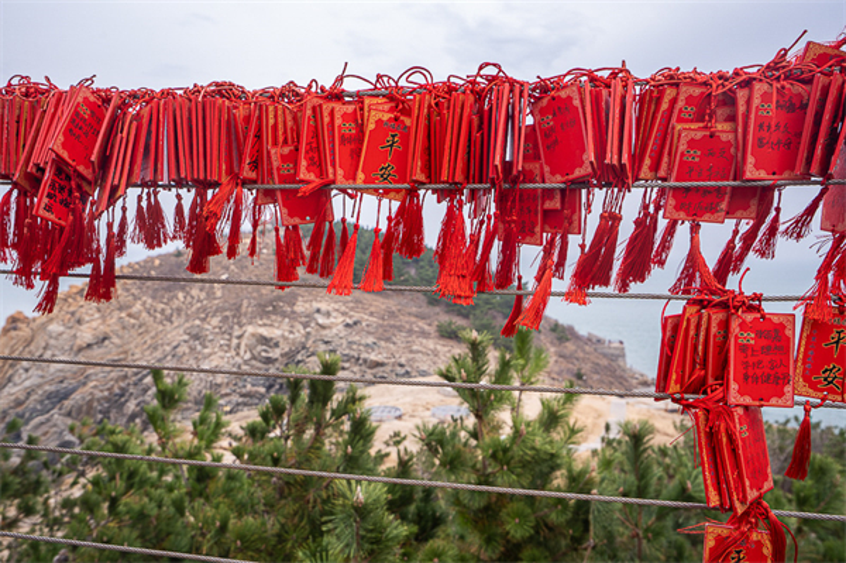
**What is the length of the hanging red tassel at (x=453, y=257) at its widest or tallest, whichever is longer in centimeters? Reply in plain English.**
Roughly 11.2 centimeters at its longest.

**How far off is the hanging red tassel at (x=453, y=257) from whoever took this picture in centimeters? Reply in plain English.**
62.9 centimeters, roughly.

**From the camera, how far is the red prayer tag at (x=708, y=462) in centimeters? Reply in plain English.**
I'd say 56.9 centimeters.

